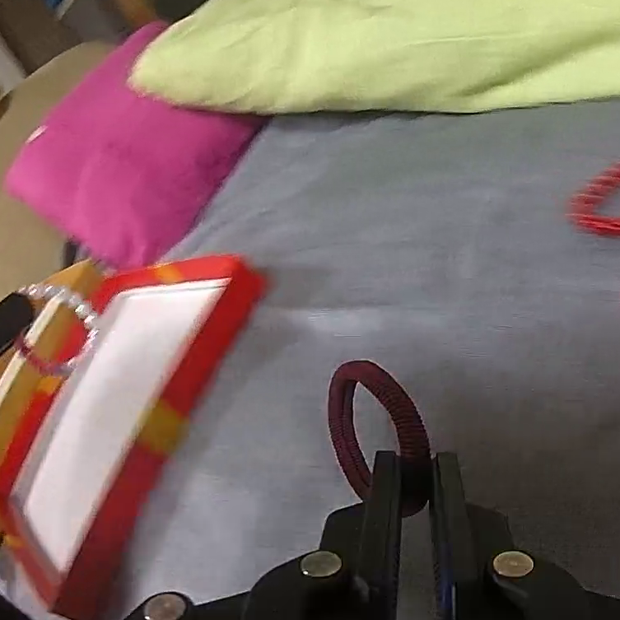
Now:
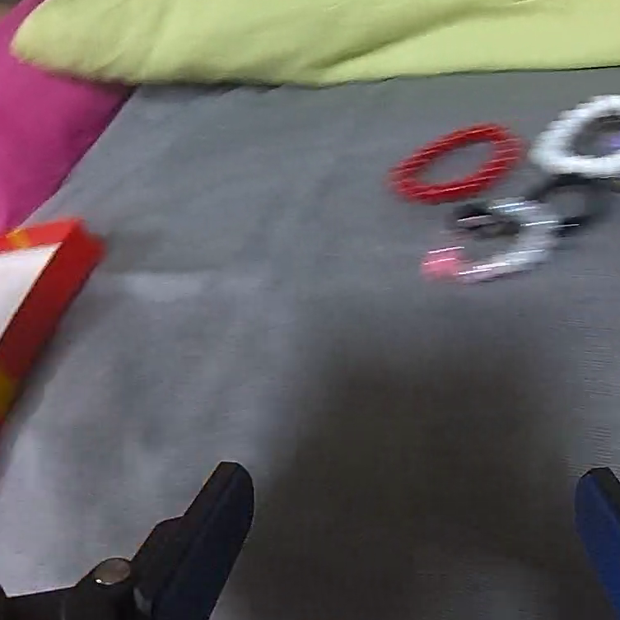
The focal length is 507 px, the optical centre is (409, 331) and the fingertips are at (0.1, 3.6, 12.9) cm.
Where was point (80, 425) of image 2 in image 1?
[260, 463]
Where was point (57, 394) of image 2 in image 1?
[230, 432]
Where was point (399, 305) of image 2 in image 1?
[607, 341]
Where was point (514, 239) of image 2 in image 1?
out of view
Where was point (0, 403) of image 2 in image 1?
[164, 441]
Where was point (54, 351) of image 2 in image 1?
[221, 388]
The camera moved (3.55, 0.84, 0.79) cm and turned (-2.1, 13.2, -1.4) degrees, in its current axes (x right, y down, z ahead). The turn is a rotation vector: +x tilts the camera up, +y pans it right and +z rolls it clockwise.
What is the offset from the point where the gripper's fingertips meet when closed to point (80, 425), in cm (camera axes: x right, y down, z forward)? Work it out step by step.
Match in image 1: (260, 463)
Lens distortion: too large to triangulate
Depth: about 20.9 cm
Right of the camera: about -16.3 cm
Down from the camera: about 4.6 cm
From the fingertips = (right, down, depth) - fingertips = (-16.3, 4.6, 20.9) - (0.1, 3.6, 12.9) = (-16.4, 1.0, 8.0) cm
Between the fingers? no
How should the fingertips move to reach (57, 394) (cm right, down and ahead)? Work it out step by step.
Match in image 1: (230, 432)
Lens distortion: too large to triangulate
Depth: about 22.8 cm
Right of the camera: about -19.4 cm
Down from the camera: about 3.5 cm
From the fingertips = (right, down, depth) - fingertips = (-19.4, 3.5, 22.8) - (0.1, 3.6, 12.9) = (-19.5, -0.1, 9.9) cm
Between the fingers? no
